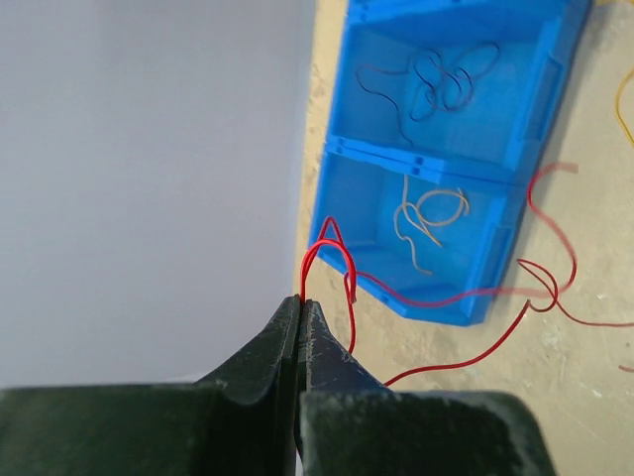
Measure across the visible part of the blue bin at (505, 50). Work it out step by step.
Real size ≈ 24.9 cm
Opposite edges: (339, 58), (561, 94)
Size in the image = √((561 − 339)² + (94 − 58)²) = 225 px
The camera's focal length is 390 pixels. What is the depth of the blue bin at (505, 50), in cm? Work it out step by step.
Distance = focal length × real size ÷ size in the image = 390 × 24.9 ÷ 225 = 43.2 cm
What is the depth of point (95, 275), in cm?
66.7
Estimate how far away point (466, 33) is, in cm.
40.6
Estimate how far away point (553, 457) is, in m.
0.381
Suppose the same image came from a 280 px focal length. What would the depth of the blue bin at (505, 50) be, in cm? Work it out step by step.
Distance = focal length × real size ÷ size in the image = 280 × 24.9 ÷ 225 = 31.0 cm
